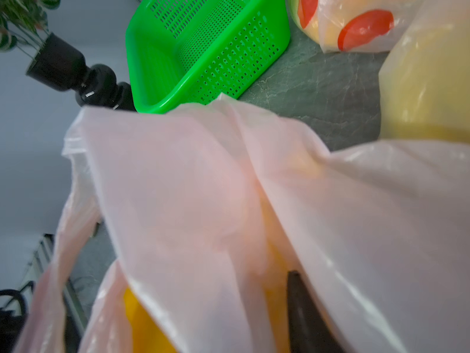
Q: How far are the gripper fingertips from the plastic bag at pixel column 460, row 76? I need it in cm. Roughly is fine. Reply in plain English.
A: Distance from the claw tips to the plastic bag at pixel column 460, row 76 is estimated at 14 cm.
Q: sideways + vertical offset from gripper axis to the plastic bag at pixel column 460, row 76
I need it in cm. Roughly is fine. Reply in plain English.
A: Aligning the claw with the plastic bag at pixel column 460, row 76 in the gripper frame takes 10 cm right and 8 cm up.
